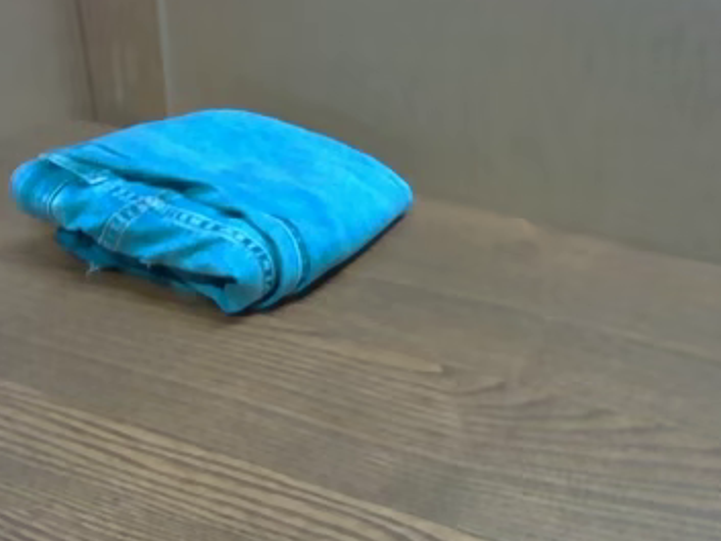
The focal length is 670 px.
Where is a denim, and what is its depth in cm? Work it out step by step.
Pixel: (217, 203)
Edges: (56, 149), (358, 251)
Apparent size = √((358 − 56)² + (251 − 149)²) = 319 px
True size ≈ 21.4 cm
Distance from the camera = focal length × true size / apparent size = 670 × 21.4 / 319 = 44.9 cm
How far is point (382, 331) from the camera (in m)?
0.437
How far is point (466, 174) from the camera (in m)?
0.605
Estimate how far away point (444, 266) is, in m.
0.521
